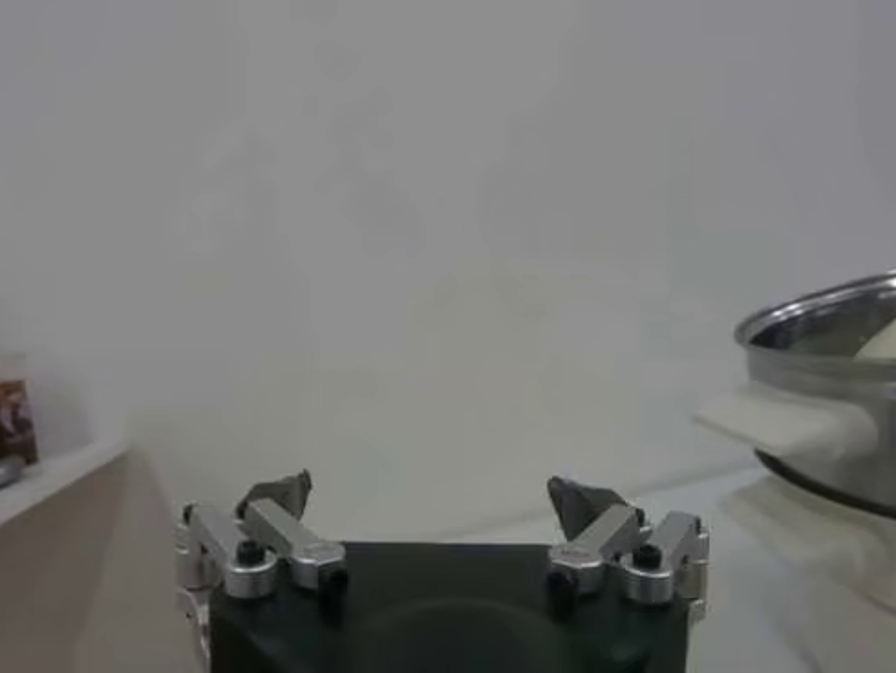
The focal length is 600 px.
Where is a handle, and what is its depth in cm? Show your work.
Position in the image: (790, 423)
Opposite edges: (709, 407), (875, 443)
Apparent size = √((875 − 709)² + (443 − 407)²) = 170 px
Real size ≈ 8.3 cm
Depth = focal length × real size ÷ apparent size = 600 × 8.3 ÷ 170 = 29.3 cm
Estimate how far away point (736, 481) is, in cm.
67.6
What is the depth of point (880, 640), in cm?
30.7
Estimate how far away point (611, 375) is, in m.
0.691
